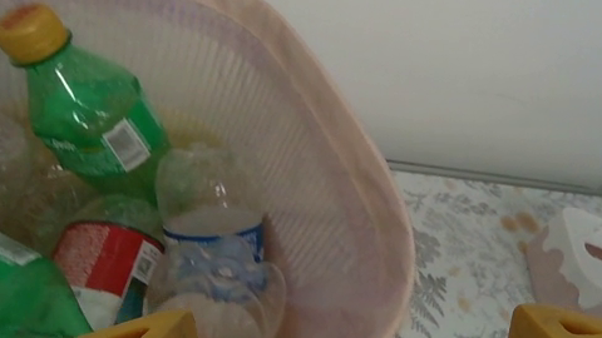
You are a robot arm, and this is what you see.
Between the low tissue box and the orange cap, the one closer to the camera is the orange cap.
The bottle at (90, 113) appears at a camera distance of 26.7 cm.
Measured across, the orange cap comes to 3.0 cm.
